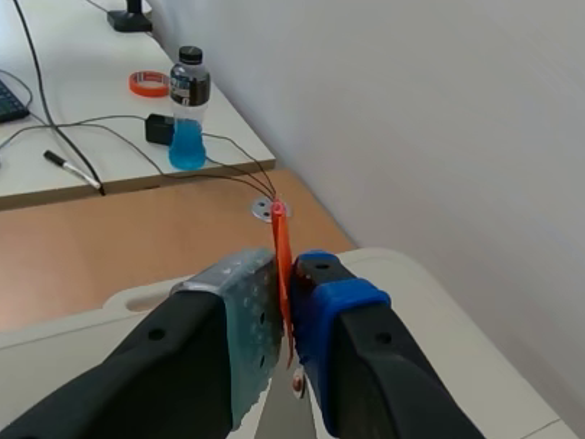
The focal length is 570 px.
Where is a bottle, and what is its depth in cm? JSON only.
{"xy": [191, 81], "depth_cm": 94.3}
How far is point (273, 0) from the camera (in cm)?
106.4
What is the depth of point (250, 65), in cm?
119.8
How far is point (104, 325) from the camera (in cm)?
50.0
